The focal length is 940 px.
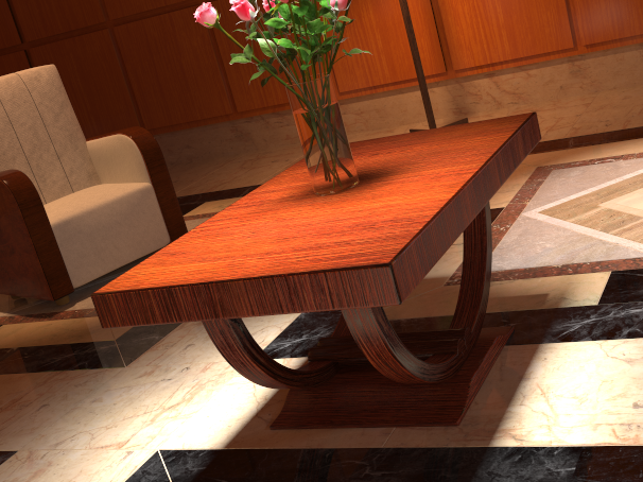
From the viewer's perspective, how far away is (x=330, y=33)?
600 centimetres

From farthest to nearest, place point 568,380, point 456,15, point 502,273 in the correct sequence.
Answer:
point 456,15 → point 502,273 → point 568,380

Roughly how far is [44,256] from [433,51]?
9.27 feet

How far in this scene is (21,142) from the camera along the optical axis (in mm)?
4363

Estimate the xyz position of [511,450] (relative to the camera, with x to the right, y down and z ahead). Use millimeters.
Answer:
(412, 453, 2013)

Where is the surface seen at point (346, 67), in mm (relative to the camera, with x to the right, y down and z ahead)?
(162, -1115, 6041)

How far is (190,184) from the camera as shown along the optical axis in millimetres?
6046

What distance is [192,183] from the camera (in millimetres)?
6063

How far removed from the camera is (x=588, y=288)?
2735 mm

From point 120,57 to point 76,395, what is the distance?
4.22m

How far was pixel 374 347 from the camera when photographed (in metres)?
2.02

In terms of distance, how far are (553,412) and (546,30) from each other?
3.74 m

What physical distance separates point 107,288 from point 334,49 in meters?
0.80

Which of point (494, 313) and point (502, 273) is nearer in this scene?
point (494, 313)

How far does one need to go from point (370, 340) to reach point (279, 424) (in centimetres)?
53

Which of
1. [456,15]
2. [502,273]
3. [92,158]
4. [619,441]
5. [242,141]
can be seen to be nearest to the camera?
[619,441]

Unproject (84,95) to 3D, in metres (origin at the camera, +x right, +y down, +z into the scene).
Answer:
(-1.74, -1.07, 7.03)

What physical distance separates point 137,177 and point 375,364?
2554 mm

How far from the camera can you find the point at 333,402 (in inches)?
95.5

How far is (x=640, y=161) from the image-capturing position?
3.84 metres

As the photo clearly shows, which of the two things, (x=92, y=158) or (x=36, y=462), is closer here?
(x=36, y=462)

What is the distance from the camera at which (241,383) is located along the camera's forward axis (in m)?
2.77

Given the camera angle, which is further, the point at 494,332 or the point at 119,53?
the point at 119,53
